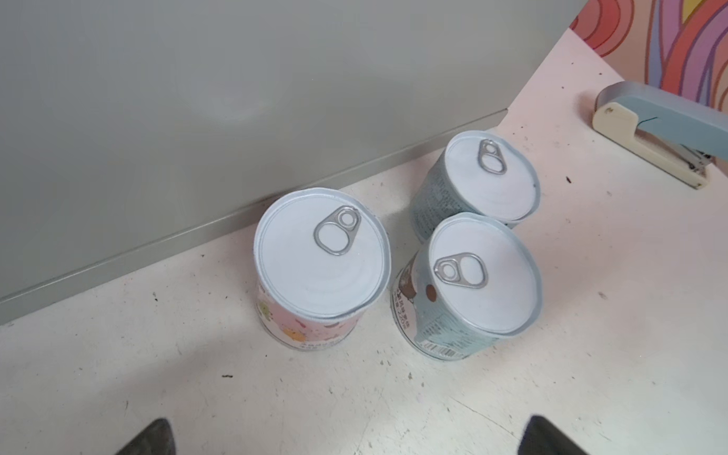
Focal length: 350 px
In this photo, of the point at (662, 154) and the pink can at pixel (322, 257), the one closer to the camera is the pink can at pixel (322, 257).
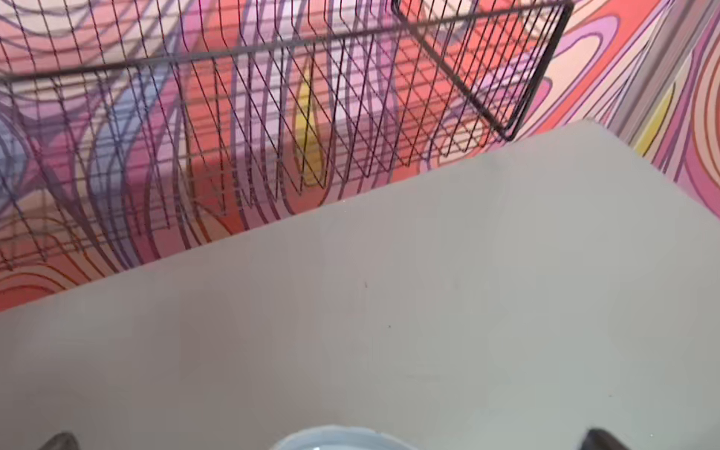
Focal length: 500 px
In this photo, of the point at (633, 9) and the point at (669, 200), the one closer to the camera is the point at (669, 200).
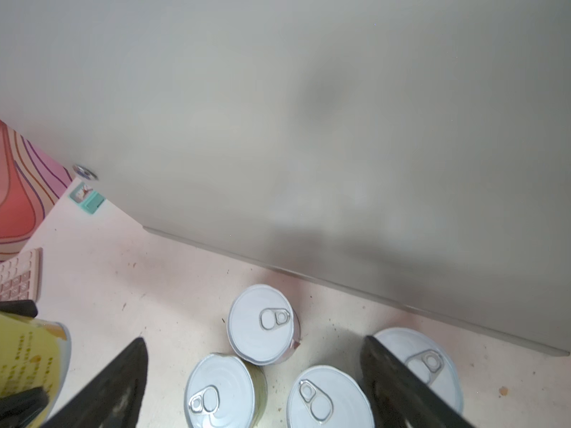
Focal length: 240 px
In this photo, of the point at (425, 327) and the point at (222, 284), the one closer to the camera is the point at (425, 327).
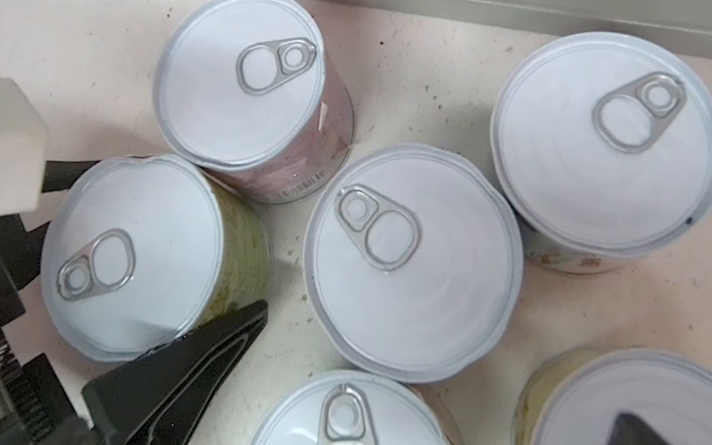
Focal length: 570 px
In this photo, of the green-label can at pixel (243, 233) and the point at (647, 363), the one closer to the camera is the point at (647, 363).
